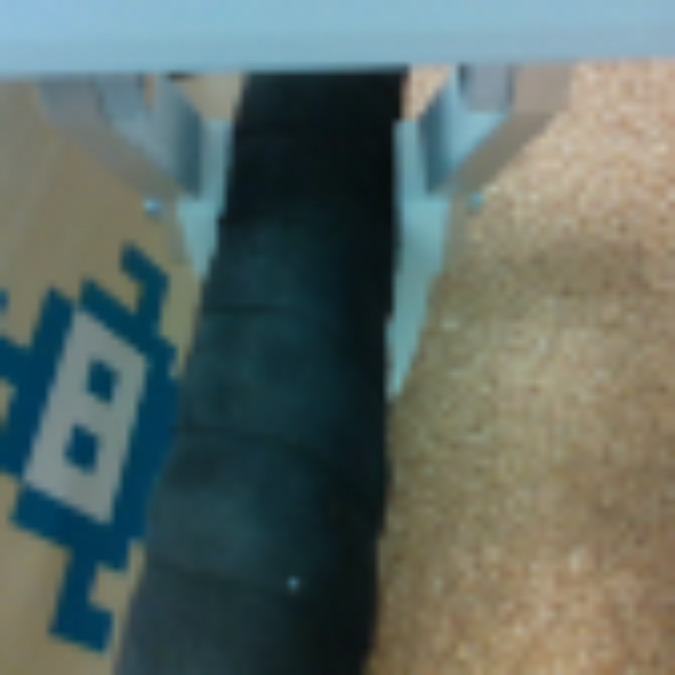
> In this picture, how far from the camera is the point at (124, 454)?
0.294 m
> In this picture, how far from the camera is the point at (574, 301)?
0.287 m
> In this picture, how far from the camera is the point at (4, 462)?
0.279 m
